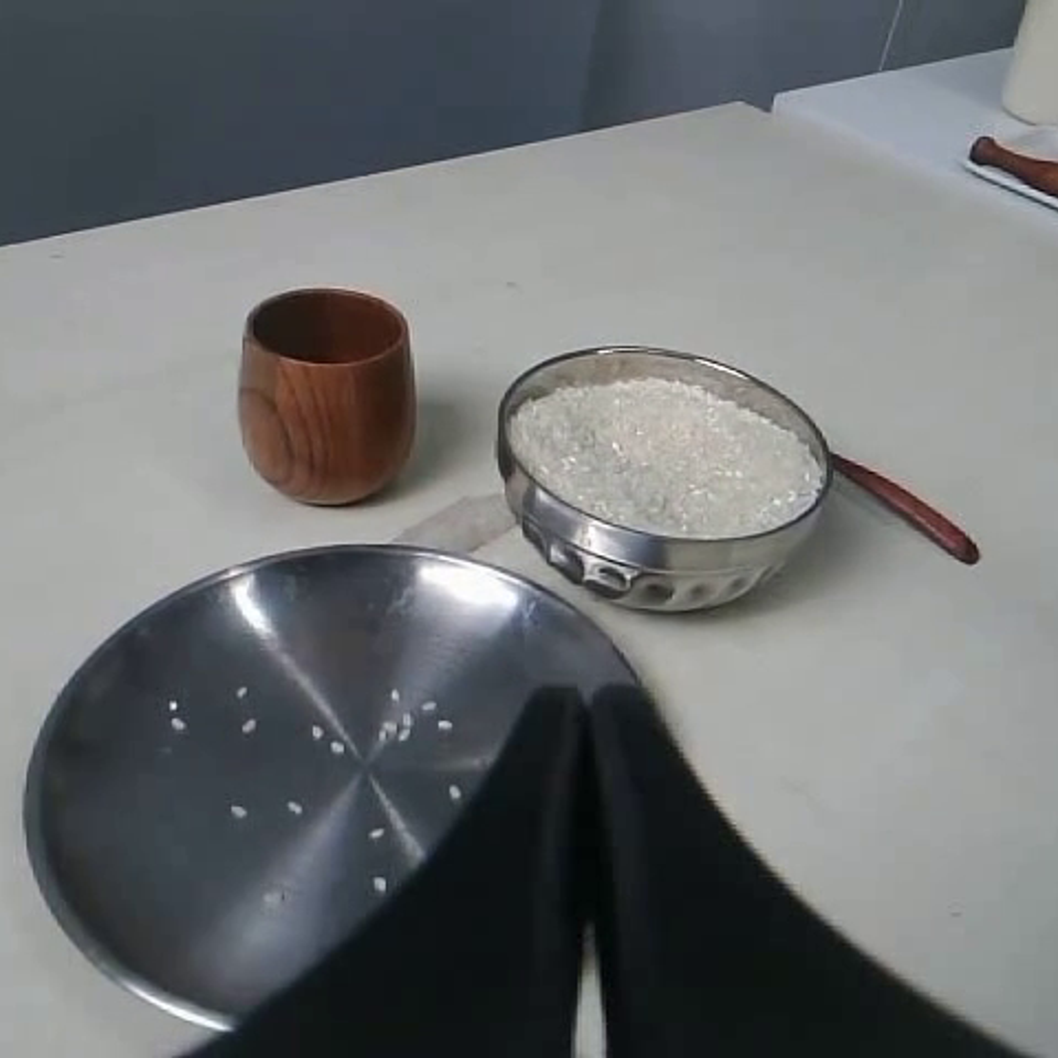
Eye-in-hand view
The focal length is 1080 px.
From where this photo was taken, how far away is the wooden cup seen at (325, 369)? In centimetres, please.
42.8 cm
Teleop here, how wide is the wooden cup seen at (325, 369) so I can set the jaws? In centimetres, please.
7.2 cm
